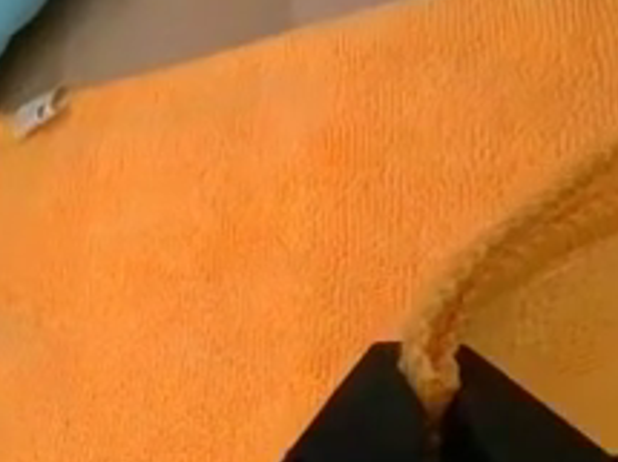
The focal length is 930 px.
Input: Which is nearest the camera out of the orange towel near (268, 202) and the point at (513, 460)?
[a] the point at (513, 460)
[b] the orange towel near (268, 202)
Output: [a]
Input: Which is nearest the camera out of the point at (286, 107) and the point at (518, 64)?
[a] the point at (518, 64)
[b] the point at (286, 107)
Output: [a]
Input: How far does the orange towel near (268, 202) sit from the point at (518, 64)?
[a] 76 millimetres
[b] 35 millimetres
[c] 16 millimetres
[d] 163 millimetres
Output: [a]
Input: Distance of the point at (314, 276) from the lens?
[a] 56 millimetres
[b] 237 millimetres
[c] 27 millimetres
[d] 115 millimetres
Output: [b]
Input: The point at (513, 460) to the point at (286, 107), how far?
[a] 100 millimetres
[b] 203 millimetres
Output: [b]
Input: Based on this photo, what's the distance between the point at (314, 276) and the point at (573, 93)?
[a] 78 millimetres
[b] 47 millimetres
Output: [a]
Input: please estimate depth for the point at (257, 308)
[a] 242 millimetres
[b] 381 millimetres
Output: [a]
Input: How far away from the viewer does the point at (573, 93) sit?
[a] 145 millimetres
[b] 221 millimetres
[c] 96 millimetres
[d] 63 millimetres
Output: [b]
